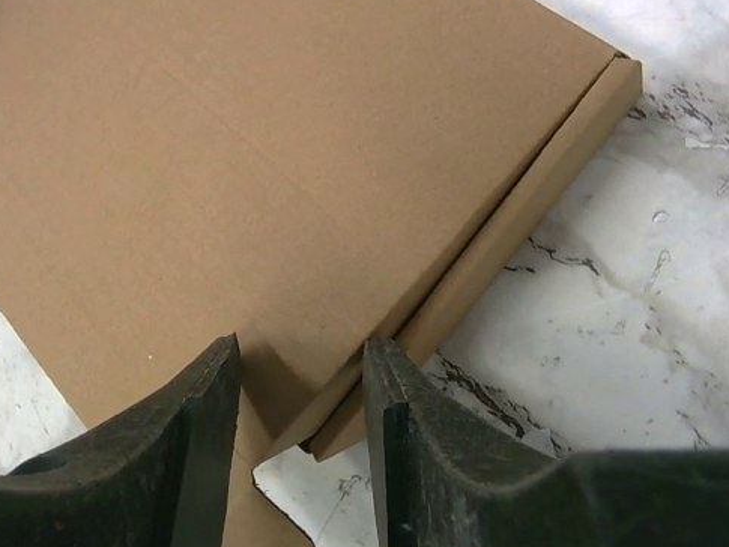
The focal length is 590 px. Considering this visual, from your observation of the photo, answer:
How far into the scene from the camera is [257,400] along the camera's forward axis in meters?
0.150

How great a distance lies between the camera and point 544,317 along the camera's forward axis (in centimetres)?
17.1

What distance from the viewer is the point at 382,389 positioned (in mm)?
112

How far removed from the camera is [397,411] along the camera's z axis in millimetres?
97

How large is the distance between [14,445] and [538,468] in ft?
0.982

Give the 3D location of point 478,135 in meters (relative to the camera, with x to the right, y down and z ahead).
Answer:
(0.027, -0.033, 0.143)

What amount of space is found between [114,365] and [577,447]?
132 millimetres

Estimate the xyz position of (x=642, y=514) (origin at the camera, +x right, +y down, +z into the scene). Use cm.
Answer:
(1.5, 1.3, 3.3)

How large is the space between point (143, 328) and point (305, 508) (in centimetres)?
9.1

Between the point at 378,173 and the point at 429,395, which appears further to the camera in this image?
the point at 378,173

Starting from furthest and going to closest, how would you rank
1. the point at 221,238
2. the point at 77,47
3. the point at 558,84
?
the point at 77,47 → the point at 221,238 → the point at 558,84

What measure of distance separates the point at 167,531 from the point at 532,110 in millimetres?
116

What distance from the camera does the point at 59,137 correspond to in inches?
7.20

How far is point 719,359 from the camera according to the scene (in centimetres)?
15.3

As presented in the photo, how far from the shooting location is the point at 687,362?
15.6 cm

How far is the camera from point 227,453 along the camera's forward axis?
121 mm

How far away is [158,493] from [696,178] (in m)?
0.147

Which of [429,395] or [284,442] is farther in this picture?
[284,442]

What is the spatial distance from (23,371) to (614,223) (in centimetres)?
27.2

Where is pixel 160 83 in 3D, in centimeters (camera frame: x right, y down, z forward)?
(-6.2, -5.7, 17.4)

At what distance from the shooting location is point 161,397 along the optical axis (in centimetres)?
9.9

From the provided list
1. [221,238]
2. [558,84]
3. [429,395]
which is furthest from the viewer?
[221,238]

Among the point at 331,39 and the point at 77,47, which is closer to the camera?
the point at 331,39
